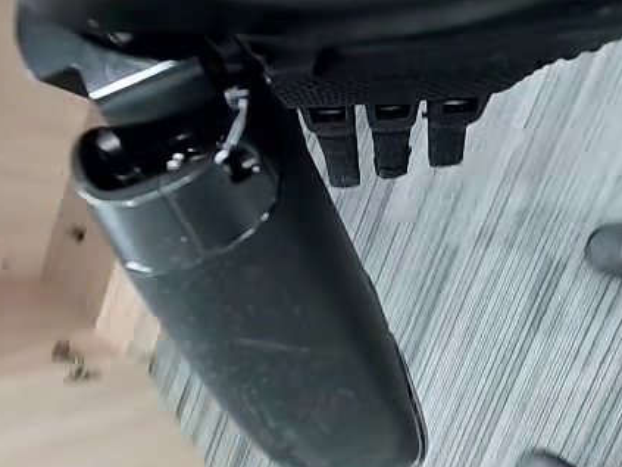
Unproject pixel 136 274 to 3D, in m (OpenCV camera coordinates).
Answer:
(-0.027, 0.006, 0.073)

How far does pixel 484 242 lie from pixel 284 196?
59.4cm

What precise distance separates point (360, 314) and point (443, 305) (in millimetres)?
593

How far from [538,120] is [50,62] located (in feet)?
2.038

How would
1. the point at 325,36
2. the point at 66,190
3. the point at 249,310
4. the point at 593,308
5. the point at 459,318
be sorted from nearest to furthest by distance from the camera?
the point at 325,36 < the point at 249,310 < the point at 593,308 < the point at 459,318 < the point at 66,190

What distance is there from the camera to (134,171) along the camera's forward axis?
71 millimetres

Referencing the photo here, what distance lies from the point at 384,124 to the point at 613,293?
0.549 meters

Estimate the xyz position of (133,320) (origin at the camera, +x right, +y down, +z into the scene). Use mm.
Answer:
(-332, 160, 872)

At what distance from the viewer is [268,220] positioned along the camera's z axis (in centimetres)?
7.0

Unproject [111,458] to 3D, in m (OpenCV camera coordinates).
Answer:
(-0.296, 0.332, 0.706)

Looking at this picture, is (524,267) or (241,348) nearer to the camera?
(241,348)

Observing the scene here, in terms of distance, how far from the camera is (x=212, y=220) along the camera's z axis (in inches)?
2.60

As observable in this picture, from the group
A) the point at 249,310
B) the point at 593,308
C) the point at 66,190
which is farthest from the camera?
the point at 66,190

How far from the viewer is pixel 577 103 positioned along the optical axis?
54.6 cm

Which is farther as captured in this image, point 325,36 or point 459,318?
point 459,318

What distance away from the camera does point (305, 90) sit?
7.2 centimetres

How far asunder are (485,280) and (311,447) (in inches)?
22.53

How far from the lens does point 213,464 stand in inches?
31.46

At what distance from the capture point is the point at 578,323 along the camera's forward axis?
545 millimetres

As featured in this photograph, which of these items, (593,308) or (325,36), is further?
(593,308)

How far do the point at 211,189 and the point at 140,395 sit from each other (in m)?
0.861

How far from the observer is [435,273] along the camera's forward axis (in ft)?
2.138

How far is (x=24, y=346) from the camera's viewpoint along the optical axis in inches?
30.54
